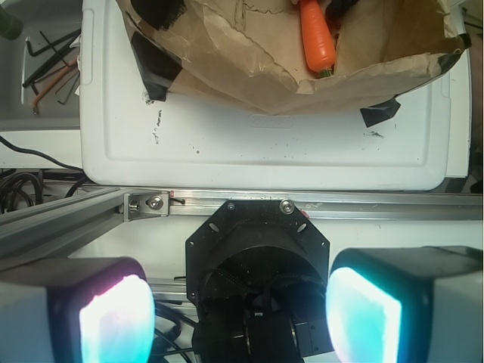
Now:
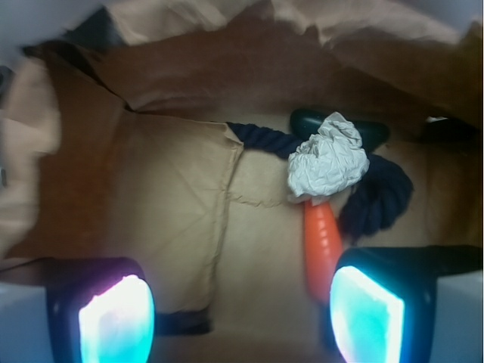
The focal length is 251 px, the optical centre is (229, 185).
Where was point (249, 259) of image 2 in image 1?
[263, 49]
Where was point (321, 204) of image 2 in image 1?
[309, 2]
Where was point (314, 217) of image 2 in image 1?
[307, 12]
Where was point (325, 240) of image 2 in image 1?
[314, 24]
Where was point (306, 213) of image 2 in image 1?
[302, 12]
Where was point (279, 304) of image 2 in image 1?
[285, 76]
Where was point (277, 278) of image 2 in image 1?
[283, 60]
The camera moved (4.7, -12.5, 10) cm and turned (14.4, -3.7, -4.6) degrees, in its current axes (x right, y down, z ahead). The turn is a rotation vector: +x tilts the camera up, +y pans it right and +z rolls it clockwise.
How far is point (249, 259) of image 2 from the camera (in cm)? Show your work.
In image 1: (263, 49)
Lens distortion: small
With the camera's turn undone = (263, 49) rotated by (-14.4, 3.7, 4.6) degrees = (283, 125)
Parallax in y = 125 − 259 = -134 px
Pixels from centre = 125 − 185 = -60 px
Depth = (focal length × move down − pixels from centre × move ahead) / parallax = (251 × (-12.5) − (-60) × 10) / (-134) = (-3137.5 − (-600)) / (-134) = -2537.5 / (-134) = 18.9 cm
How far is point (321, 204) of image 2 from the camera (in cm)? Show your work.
In image 1: (309, 2)
Lens distortion: too large to triangulate
Depth by eye ≈ 16.8 cm
